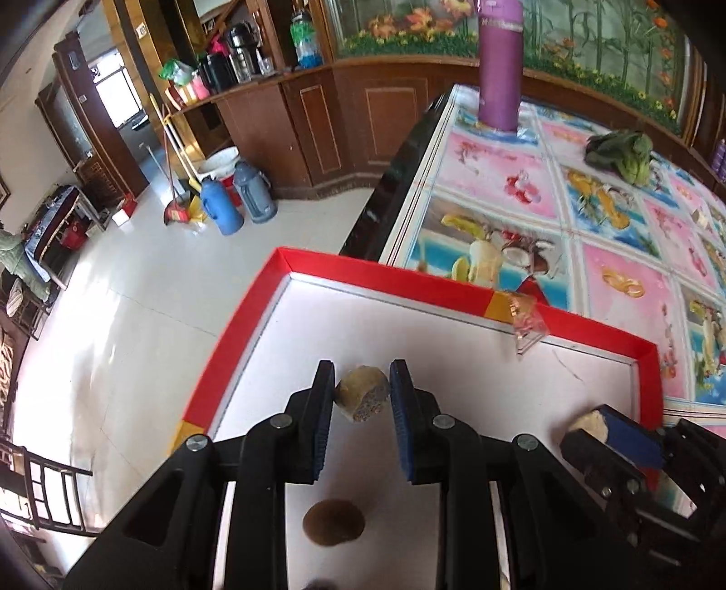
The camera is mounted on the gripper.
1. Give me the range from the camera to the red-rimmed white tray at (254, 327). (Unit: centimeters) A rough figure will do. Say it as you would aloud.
fifteen centimetres
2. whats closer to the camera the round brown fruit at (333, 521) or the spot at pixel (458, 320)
the round brown fruit at (333, 521)
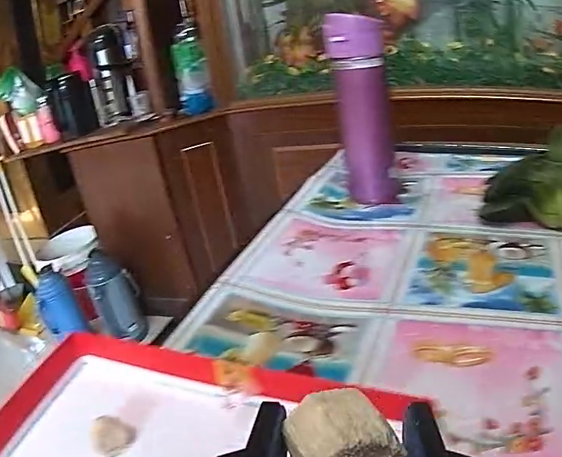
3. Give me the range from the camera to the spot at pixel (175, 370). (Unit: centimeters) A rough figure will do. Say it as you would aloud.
thirty centimetres
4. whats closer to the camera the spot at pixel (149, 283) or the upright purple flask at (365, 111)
the upright purple flask at (365, 111)
